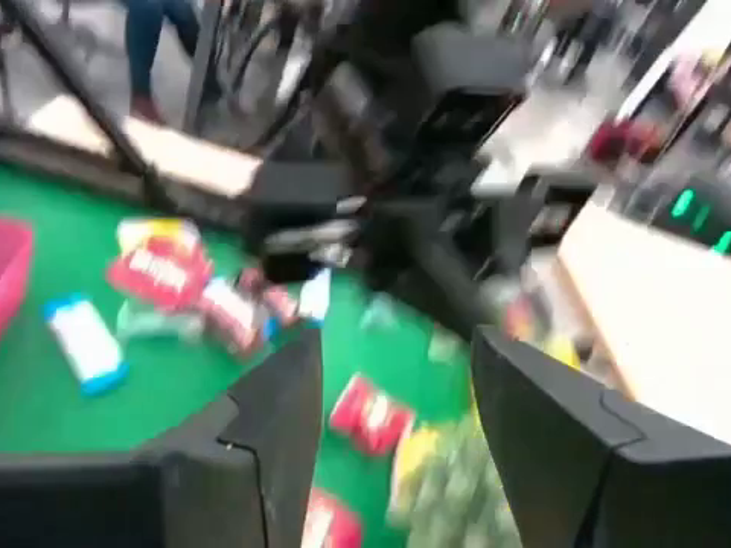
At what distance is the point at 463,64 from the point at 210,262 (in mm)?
402

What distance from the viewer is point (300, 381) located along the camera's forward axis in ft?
0.27

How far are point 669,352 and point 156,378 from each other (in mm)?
700

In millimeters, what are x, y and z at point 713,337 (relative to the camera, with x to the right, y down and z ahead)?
(567, 103, 823)

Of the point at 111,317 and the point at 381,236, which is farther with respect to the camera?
the point at 111,317

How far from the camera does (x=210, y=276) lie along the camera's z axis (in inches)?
20.45

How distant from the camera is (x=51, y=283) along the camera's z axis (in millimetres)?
441

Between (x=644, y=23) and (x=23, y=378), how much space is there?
4857 millimetres

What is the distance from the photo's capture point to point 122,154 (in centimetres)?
52.2

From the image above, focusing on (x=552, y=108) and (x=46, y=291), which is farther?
(x=552, y=108)

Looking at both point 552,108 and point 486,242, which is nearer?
point 486,242

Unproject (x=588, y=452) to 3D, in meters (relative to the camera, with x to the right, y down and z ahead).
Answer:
(0.028, 0.023, 0.063)

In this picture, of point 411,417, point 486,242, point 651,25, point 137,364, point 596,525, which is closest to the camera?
point 596,525

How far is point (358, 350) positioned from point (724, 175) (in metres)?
3.62

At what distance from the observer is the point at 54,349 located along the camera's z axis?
39.7 cm

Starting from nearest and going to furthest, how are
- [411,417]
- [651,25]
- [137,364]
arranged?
[137,364] < [411,417] < [651,25]

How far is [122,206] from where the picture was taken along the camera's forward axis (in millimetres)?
551

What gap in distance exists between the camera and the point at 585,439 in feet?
0.21

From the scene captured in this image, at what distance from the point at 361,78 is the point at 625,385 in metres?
0.55

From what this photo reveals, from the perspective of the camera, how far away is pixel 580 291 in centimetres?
76.6

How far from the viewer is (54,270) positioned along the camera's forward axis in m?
0.45

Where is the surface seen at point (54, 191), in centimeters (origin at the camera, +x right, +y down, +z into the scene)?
(-34.5, -9.2, 52.8)

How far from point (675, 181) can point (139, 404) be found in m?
3.47
